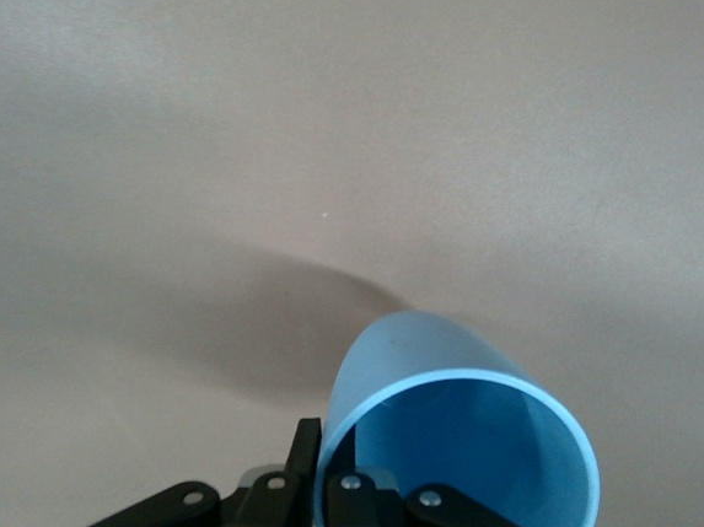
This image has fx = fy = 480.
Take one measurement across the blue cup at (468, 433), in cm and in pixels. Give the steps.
True size ~ 6.8 cm
Edge pixels: (324, 428), (587, 438)
Size in the image = sqrt((587 - 324)**2 + (438 - 428)**2) = 263 px
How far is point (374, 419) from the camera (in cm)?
21.9
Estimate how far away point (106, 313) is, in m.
0.231
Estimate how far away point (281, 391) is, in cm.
24.5
